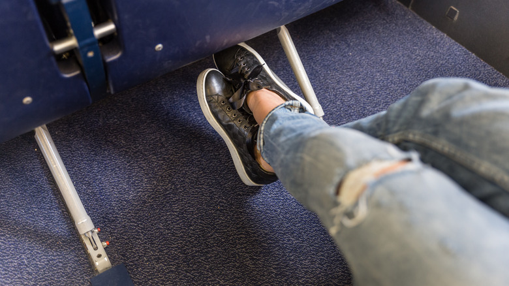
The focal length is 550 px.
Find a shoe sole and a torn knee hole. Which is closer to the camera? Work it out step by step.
Shoe sole: pixel (220, 128), depth ≈ 111.7 cm
Torn knee hole: pixel (365, 178), depth ≈ 68.1 cm
Compare the depths: 68.1 < 111.7
Closer: torn knee hole
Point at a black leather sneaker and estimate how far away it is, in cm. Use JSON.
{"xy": [231, 126], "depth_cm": 110.3}
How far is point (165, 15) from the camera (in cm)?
83.6
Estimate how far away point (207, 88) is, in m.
1.142
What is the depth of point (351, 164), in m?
0.696
